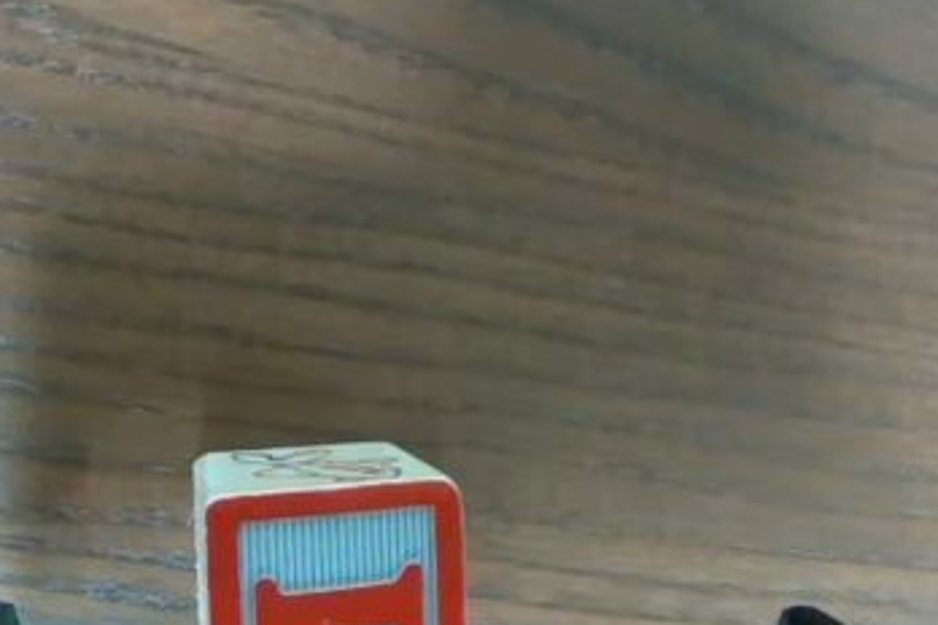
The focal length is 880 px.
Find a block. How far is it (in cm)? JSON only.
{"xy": [330, 521], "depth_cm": 9.7}
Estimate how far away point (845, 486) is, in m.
0.15
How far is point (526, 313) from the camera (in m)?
0.14
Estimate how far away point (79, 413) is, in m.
0.12
